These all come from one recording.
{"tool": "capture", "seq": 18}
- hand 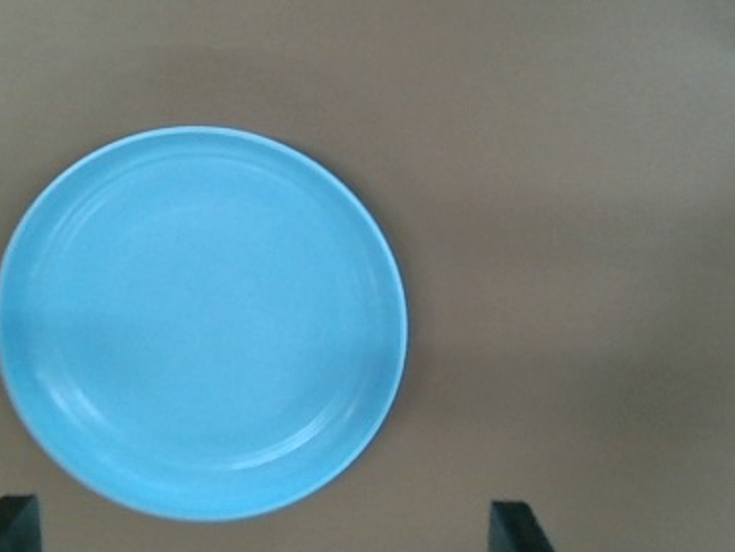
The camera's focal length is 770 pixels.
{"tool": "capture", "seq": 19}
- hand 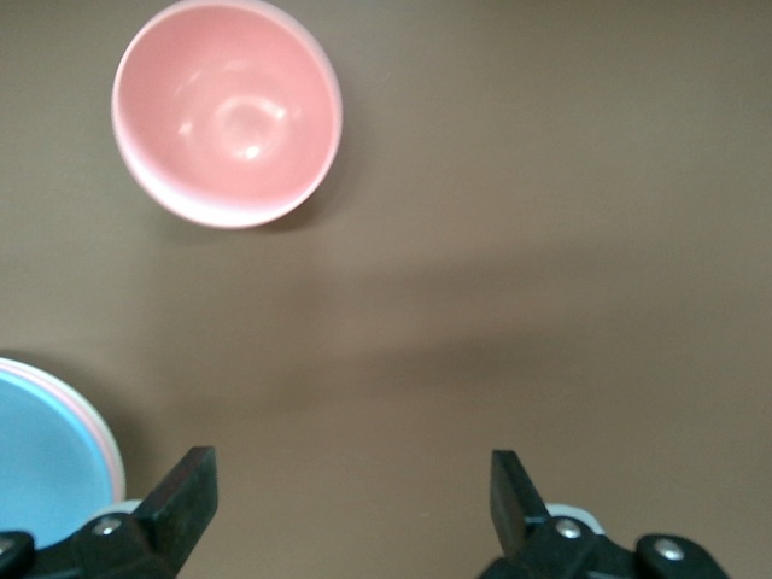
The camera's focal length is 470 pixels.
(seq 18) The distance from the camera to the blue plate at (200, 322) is 15.2 inches.
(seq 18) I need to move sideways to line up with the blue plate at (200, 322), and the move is 1.9 inches left.
